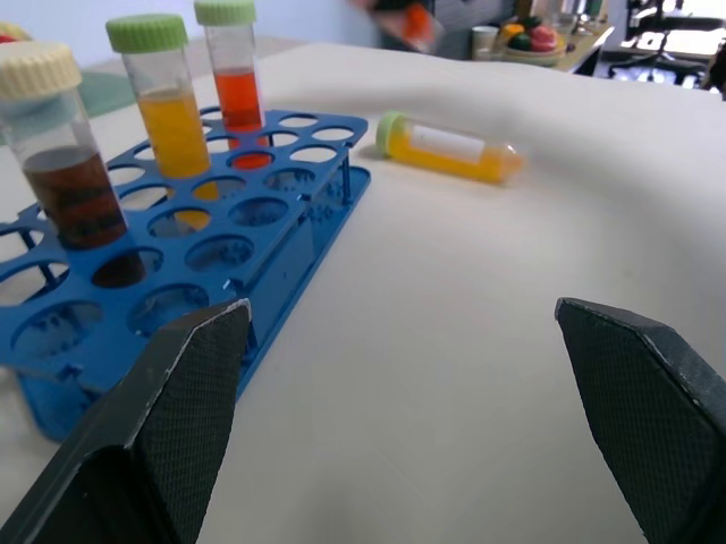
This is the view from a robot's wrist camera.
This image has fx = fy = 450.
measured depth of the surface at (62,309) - 168 mm
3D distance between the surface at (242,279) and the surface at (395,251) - 111 mm
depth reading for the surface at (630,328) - 74 mm
